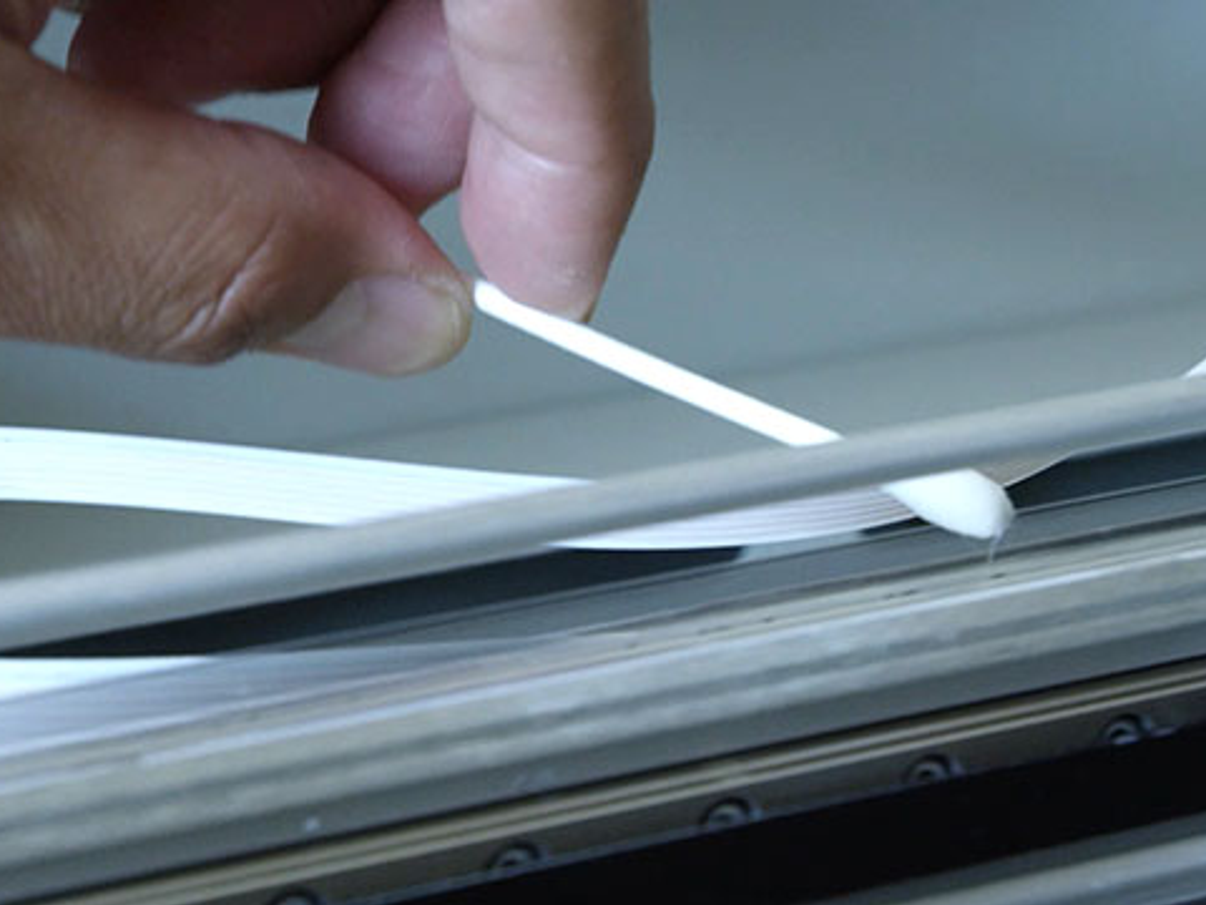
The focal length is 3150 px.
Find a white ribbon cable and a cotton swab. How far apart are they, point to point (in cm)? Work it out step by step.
White ribbon cable: at (247, 496), depth ≈ 37.8 cm
Cotton swab: at (752, 413), depth ≈ 36.9 cm
Difference in the image plane ≈ 6.1 cm
Depth difference = 37.8 - 36.9 = 0.9 cm
Total distance = sqrt(difference in the image plane^2 + depth difference^2) = sqrt(6.1^2 + 0.9^2) = 6.2 cm
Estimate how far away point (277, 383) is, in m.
0.47
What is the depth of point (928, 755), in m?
0.37
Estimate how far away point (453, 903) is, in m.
0.36
